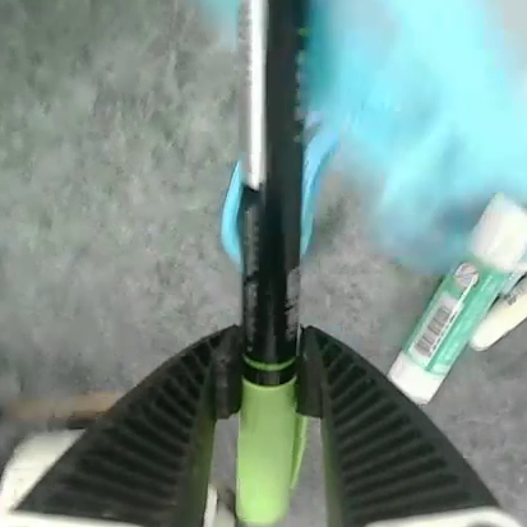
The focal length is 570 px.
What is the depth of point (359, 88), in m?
0.196
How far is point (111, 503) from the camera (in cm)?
8.2
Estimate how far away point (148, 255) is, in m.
0.220
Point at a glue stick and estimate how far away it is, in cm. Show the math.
Location: (508, 227)
Edge pixels: (440, 286), (485, 313)
Apparent size = sqrt((485 - 440)**2 + (313 - 286)**2) = 52 px
Actual size ~ 2.0 cm
Distance from the camera = focal length * actual size / apparent size = 570 * 2.0 / 52 = 21.9 cm
